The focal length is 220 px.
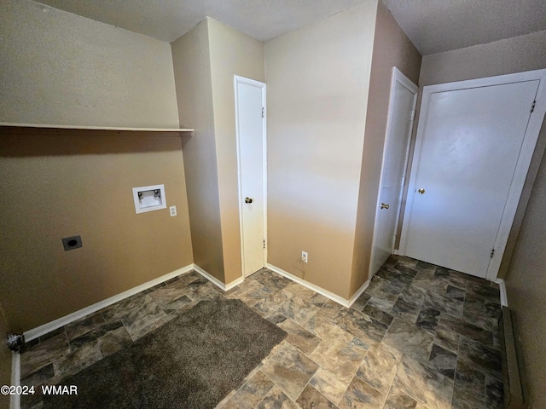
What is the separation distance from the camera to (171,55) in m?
2.12

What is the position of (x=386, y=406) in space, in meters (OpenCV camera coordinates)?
(0.66, 1.17, 1.27)

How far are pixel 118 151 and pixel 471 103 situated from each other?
3.49 metres

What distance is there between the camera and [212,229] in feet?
7.39

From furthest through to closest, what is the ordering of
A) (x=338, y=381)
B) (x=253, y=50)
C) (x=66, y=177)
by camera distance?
(x=253, y=50) → (x=66, y=177) → (x=338, y=381)

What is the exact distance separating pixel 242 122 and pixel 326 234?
1346 millimetres

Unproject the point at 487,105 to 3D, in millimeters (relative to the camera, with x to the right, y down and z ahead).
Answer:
(2144, -993, 2178)

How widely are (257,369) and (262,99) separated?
232 cm

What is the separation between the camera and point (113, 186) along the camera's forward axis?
6.42 ft

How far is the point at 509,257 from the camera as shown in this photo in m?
2.27

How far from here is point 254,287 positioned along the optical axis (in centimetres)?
234

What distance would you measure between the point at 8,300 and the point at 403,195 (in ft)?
12.8

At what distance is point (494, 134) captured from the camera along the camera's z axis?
86.0 inches

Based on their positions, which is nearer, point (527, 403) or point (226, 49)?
point (527, 403)

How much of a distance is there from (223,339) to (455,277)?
263 cm

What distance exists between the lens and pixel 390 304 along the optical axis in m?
2.08

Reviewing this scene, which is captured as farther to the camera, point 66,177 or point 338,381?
point 66,177

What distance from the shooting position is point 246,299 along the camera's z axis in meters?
2.17

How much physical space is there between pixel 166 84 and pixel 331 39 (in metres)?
1.56

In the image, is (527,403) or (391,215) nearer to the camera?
(527,403)

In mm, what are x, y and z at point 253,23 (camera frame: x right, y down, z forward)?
(-158, -1491, 1792)

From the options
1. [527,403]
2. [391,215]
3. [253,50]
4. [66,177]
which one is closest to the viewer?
[527,403]

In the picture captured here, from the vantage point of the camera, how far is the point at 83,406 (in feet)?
4.16
